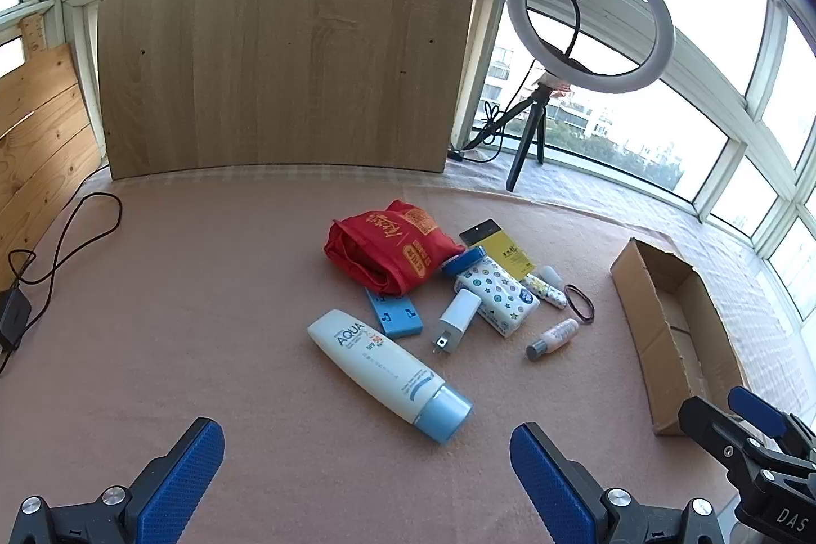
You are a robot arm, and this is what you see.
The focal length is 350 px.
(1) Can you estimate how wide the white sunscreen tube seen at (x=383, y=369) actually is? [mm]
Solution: 44mm
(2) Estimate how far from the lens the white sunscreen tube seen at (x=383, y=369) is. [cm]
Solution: 25.8cm
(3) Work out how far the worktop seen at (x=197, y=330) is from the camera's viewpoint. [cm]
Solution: 29.0cm
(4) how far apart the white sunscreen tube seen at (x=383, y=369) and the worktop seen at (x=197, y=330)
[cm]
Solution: 17.3cm
